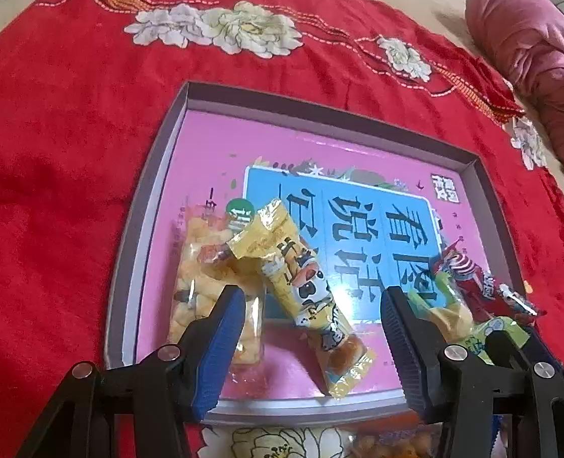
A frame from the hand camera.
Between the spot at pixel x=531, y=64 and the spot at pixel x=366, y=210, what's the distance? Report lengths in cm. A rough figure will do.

67 centimetres

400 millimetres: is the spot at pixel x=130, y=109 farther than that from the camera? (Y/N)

N

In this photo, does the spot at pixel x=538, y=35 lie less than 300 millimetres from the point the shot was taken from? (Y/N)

N

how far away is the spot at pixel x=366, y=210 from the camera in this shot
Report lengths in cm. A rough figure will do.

24 centimetres

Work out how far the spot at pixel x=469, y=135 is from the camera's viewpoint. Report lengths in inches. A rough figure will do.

13 inches

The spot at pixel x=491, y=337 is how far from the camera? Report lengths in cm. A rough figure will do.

16 centimetres

